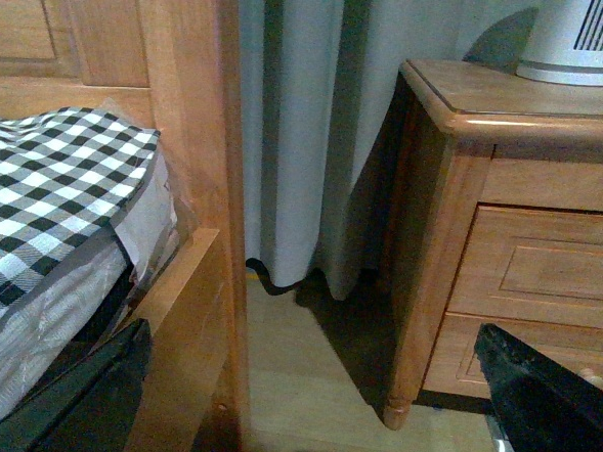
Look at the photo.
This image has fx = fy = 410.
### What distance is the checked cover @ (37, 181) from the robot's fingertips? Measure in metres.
0.215 metres

